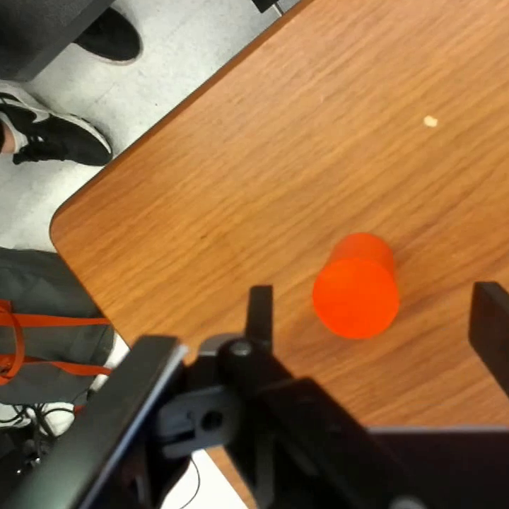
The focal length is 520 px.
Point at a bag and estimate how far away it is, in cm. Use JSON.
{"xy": [13, 333], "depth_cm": 96.6}
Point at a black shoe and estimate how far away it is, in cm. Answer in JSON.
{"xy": [110, 37], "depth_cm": 90.1}
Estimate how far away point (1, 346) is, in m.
0.974
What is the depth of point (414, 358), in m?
0.248
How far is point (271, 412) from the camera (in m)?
0.091
